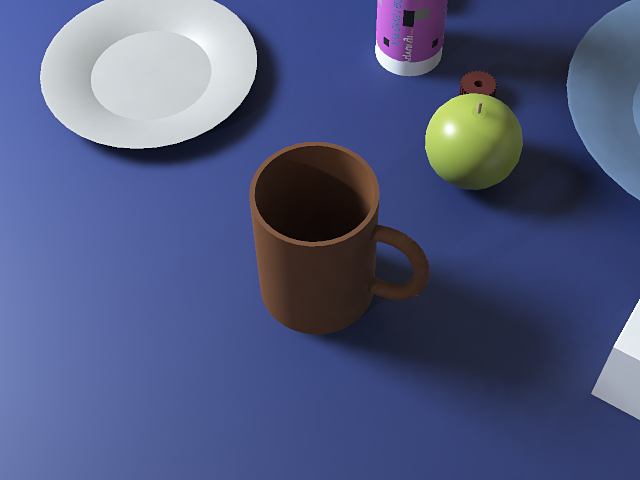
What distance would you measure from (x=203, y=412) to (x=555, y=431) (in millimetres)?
214

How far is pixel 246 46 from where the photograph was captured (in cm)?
77.7

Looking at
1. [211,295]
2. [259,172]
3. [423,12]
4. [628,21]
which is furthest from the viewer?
[628,21]

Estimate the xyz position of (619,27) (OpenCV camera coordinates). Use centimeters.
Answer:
(22.8, -16.2, 77.8)

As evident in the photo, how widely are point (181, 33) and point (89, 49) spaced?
7.2 cm

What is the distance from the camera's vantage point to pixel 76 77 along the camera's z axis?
76.9 centimetres

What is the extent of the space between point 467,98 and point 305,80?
144mm

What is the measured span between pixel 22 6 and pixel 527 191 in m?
0.430

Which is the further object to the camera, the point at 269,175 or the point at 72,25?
the point at 72,25

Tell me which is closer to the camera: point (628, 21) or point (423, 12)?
point (423, 12)

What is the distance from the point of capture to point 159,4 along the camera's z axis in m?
0.807

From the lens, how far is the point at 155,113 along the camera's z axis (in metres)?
0.754

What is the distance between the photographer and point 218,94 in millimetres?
755

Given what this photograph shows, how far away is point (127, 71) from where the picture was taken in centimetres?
77.8

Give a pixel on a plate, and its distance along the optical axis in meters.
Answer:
(148, 71), 0.778 meters

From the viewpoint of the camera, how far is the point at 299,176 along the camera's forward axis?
63.1 centimetres

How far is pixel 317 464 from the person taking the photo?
0.604 metres

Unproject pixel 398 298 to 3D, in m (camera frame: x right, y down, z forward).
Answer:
(0.049, 0.036, 0.635)
